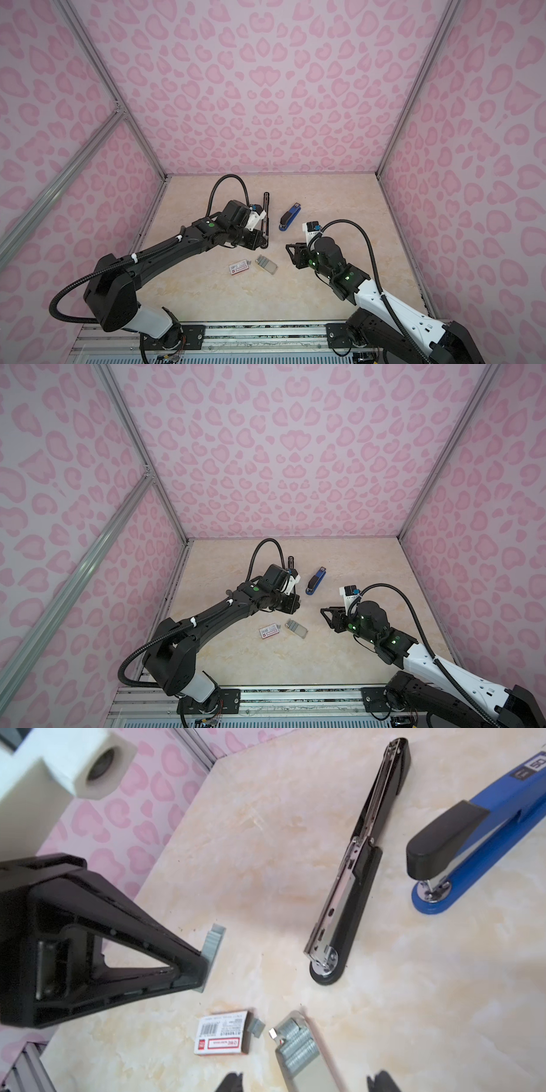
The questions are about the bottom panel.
Does the closed blue stapler at (x=486, y=835) appear on the left or right relative to the tool tip? Tell me briefly.
Answer: Looks like right.
Tell me how much farther the gripper must advance to line up with the closed blue stapler at (x=486, y=835). Tell me briefly.
Answer: 17.3 centimeters ahead.
Give the up/down error between the gripper's forward axis and the closed blue stapler at (x=486, y=835), measured in the wrist camera view. Tell me briefly.
Answer: 3.9 centimeters up.
